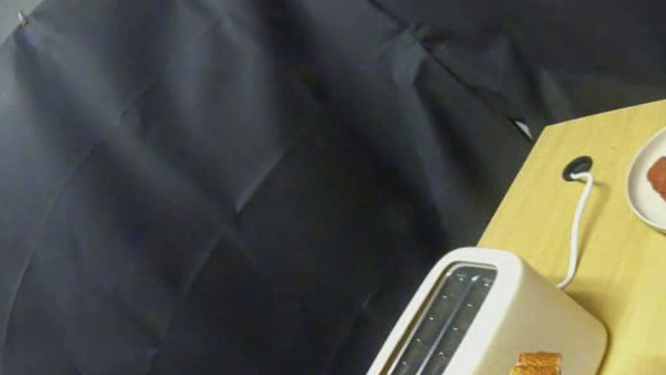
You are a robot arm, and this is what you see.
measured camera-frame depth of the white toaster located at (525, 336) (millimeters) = 267
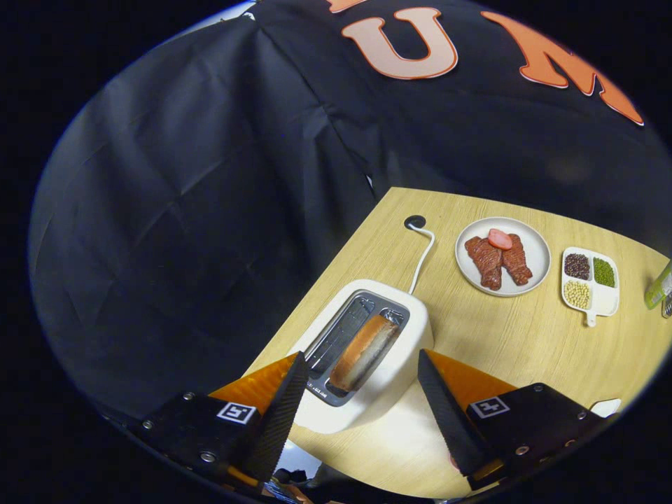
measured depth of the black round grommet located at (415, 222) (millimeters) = 538
